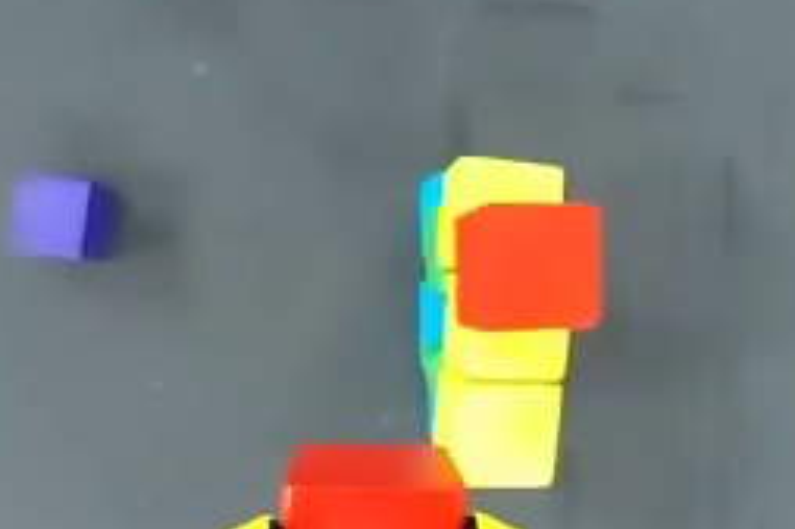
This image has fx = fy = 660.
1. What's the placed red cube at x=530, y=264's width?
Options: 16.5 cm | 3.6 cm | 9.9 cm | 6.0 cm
3.6 cm
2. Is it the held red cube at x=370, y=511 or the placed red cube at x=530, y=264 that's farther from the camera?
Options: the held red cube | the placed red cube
the placed red cube
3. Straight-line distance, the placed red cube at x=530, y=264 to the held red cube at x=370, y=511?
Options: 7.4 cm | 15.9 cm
7.4 cm
